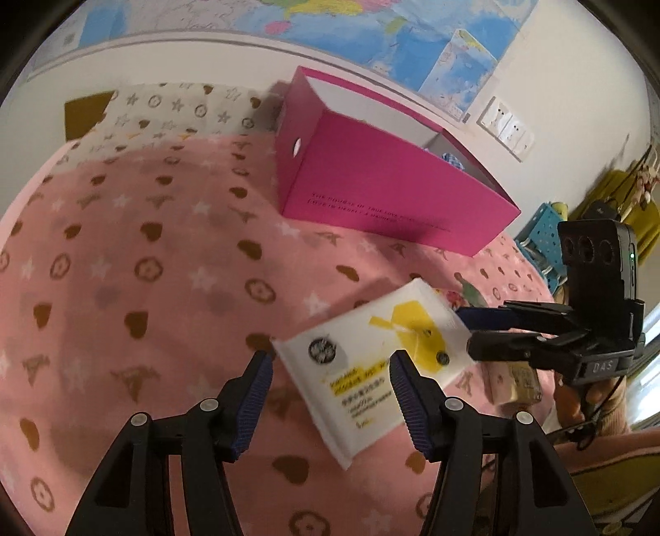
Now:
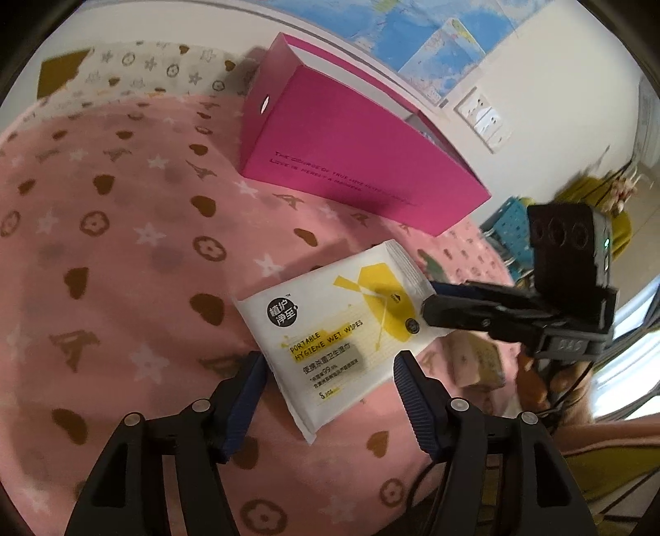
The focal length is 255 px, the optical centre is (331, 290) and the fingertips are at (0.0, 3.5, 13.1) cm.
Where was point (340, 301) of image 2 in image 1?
[375, 339]
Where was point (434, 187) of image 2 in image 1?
[465, 211]
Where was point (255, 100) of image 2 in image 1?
[286, 140]
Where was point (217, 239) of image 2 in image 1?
[266, 281]
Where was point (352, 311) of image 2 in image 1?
[385, 348]
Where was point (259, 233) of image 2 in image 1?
[304, 273]
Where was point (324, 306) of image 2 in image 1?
[360, 345]
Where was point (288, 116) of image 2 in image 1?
[320, 160]
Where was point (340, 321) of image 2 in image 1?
[375, 357]
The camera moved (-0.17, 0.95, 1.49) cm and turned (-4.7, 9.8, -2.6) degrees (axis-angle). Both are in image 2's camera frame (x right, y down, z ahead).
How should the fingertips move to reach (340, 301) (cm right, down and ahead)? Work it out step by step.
Same point in image 1: (375, 339)
Lens distortion: too large to triangulate
Estimated depth ~ 14.4 cm
Right of the camera = (x - centre x) * depth / focal length = (340 - 331) * 14.4 / 255 = 0.5 cm
Down from the camera = (y - centre y) * depth / focal length = (301 - 290) * 14.4 / 255 = 0.6 cm
From the fingertips = (right, down, depth) - fingertips = (0.5, 0.6, 14.4) - (0.0, 3.5, 13.1) = (0.5, -2.9, 1.3) cm
Between the fingers? no
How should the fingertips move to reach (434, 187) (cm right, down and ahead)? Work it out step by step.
Same point in image 1: (465, 211)
Lens distortion: too large to triangulate
Estimated depth ~ 24.6 cm
Right of the camera ~ 11.3 cm
Down from the camera ~ -11.2 cm
From the fingertips = (right, down, depth) - fingertips = (11.3, -11.2, 24.6) - (0.0, 3.5, 13.1) = (11.3, -14.7, 11.5) cm
Between the fingers? no
